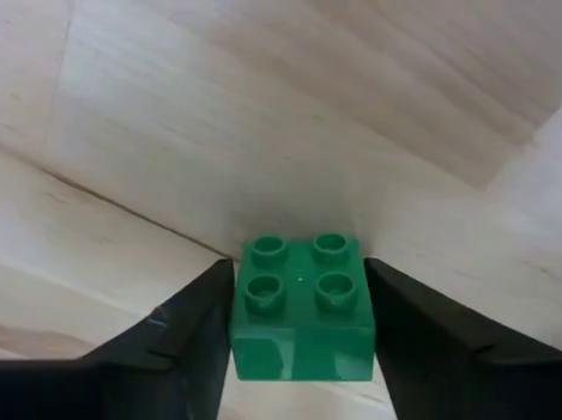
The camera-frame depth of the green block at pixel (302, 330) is 8.2 cm.
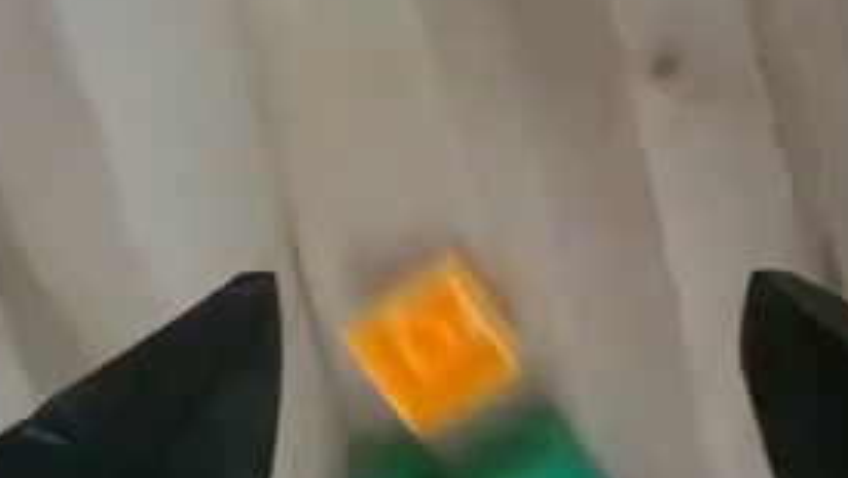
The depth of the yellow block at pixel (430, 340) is 25.2 cm.
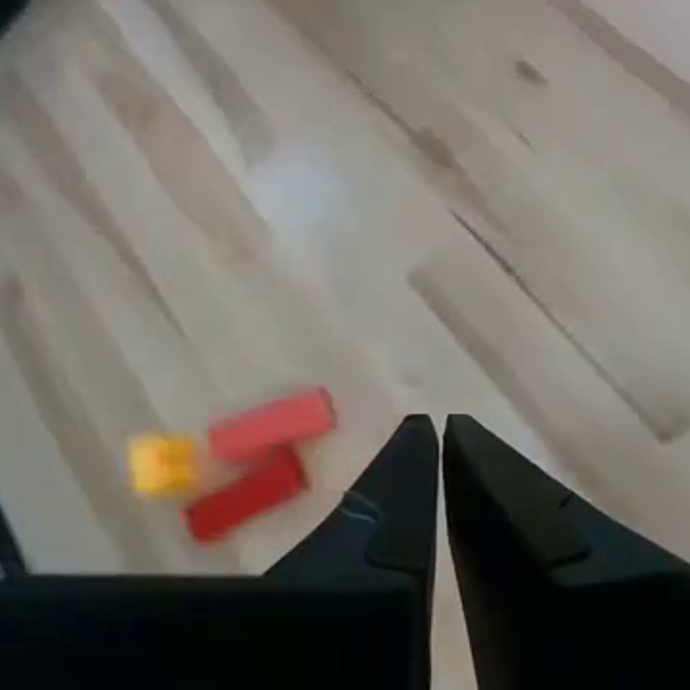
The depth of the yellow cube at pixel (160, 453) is 35.6 cm.
